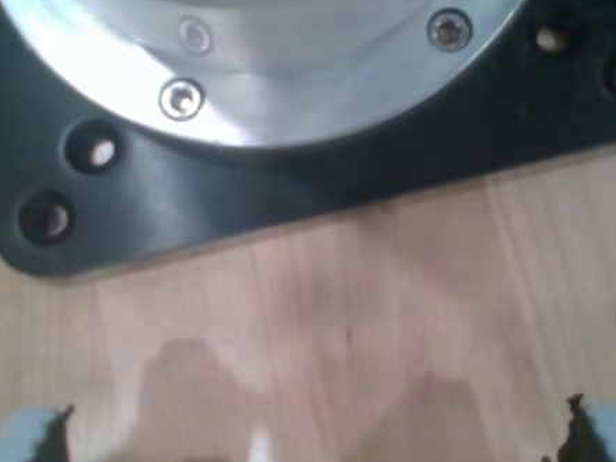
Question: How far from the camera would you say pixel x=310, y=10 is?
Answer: 0.153 m

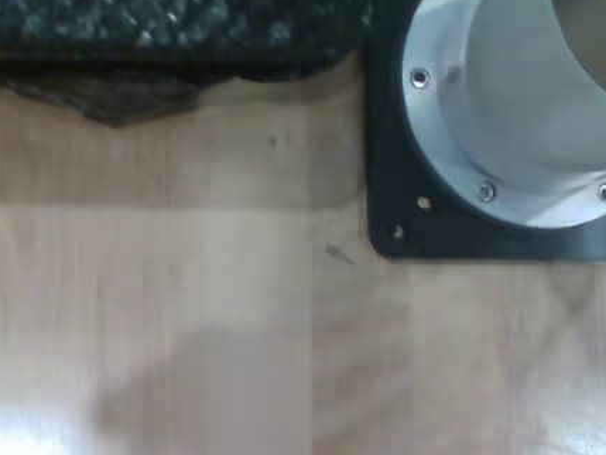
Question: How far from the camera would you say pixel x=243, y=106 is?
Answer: 0.360 m

